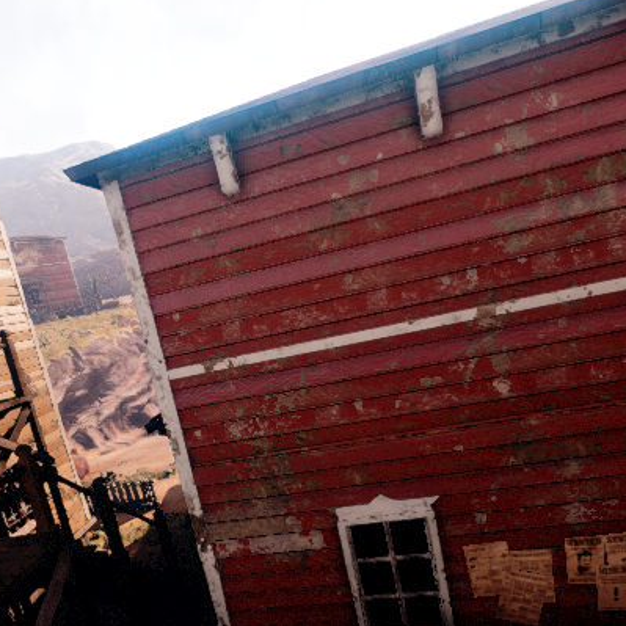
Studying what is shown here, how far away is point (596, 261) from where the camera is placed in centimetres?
460

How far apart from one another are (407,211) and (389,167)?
404mm

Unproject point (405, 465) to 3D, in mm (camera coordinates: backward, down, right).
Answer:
(-4874, 1489, 890)

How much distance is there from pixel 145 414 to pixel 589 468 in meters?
24.8

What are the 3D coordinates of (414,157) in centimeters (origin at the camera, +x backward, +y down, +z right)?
(-468, -130, 84)

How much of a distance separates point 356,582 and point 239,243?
11.9 ft

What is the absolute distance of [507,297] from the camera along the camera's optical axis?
4678 mm

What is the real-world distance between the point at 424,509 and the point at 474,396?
120 centimetres

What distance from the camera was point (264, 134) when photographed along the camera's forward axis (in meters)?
4.76

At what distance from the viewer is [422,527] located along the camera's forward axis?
28.9ft

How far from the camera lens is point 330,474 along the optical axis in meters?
4.95

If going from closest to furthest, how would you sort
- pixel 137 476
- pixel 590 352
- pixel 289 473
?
1. pixel 590 352
2. pixel 289 473
3. pixel 137 476

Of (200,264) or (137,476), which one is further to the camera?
(137,476)

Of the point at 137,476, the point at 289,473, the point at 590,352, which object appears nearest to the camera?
the point at 590,352

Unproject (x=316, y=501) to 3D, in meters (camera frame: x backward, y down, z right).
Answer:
(-4.98, 1.93, 0.03)

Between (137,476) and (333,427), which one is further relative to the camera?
(137,476)

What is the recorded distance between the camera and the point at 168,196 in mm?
4881

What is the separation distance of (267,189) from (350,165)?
76 centimetres

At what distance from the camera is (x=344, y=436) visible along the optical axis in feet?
16.1

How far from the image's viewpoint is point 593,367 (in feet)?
15.3

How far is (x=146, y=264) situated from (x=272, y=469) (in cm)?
244

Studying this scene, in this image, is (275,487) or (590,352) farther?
(275,487)

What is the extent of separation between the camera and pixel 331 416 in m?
4.90
